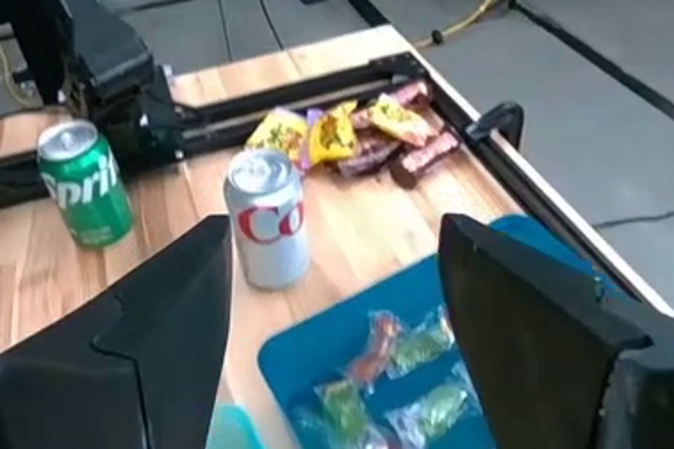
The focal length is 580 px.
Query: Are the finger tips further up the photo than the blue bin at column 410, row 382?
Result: yes
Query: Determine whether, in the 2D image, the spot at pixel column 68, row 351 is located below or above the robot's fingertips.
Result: below
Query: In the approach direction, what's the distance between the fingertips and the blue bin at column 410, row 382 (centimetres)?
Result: 24.9
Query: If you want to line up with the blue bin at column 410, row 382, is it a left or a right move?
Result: right
